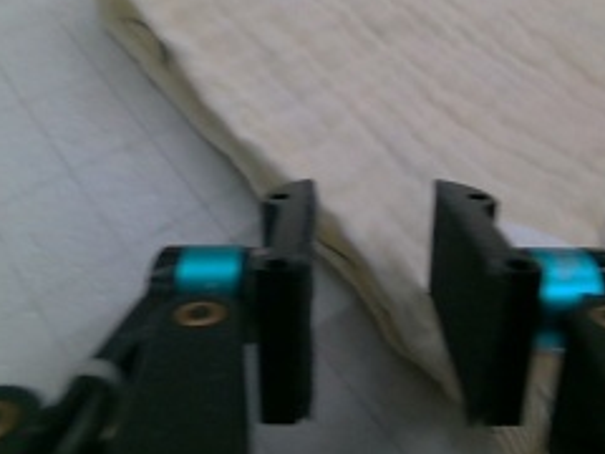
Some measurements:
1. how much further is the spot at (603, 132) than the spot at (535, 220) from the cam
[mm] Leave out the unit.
33
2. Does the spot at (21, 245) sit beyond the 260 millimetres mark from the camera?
No.
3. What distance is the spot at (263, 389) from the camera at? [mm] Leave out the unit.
76
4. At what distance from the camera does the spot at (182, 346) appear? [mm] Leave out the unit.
64
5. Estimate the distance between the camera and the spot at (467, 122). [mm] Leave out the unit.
147
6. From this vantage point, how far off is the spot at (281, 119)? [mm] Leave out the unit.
135
